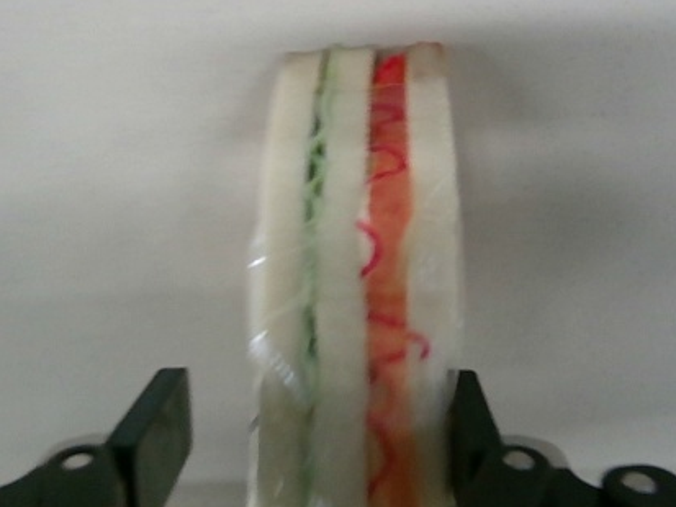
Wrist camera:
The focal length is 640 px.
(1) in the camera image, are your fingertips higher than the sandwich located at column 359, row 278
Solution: No
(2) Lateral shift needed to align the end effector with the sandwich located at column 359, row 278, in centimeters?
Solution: Right 1.0 centimeters
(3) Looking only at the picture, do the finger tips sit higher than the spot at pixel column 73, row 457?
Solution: Yes
